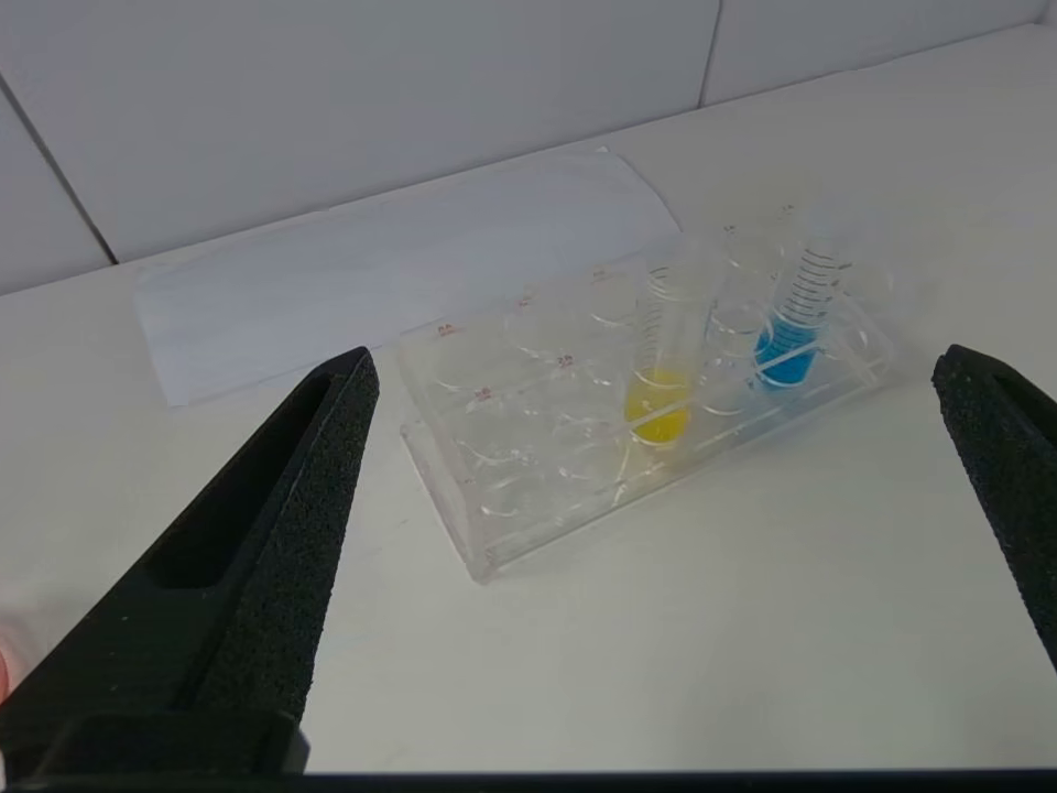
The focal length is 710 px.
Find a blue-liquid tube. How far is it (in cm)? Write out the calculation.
Location: (809, 279)
Endpoints: (775, 292), (827, 310)
Span in the image = sqrt((827 - 775)^2 + (310 - 292)^2) = 55 px
True span ≈ 2.3 cm
Depth = focal length * true span / span in the image = 710 * 2.3 / 55 = 29.7 cm
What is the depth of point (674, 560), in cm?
32.0
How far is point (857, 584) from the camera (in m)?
0.322
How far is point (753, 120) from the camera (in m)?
0.526
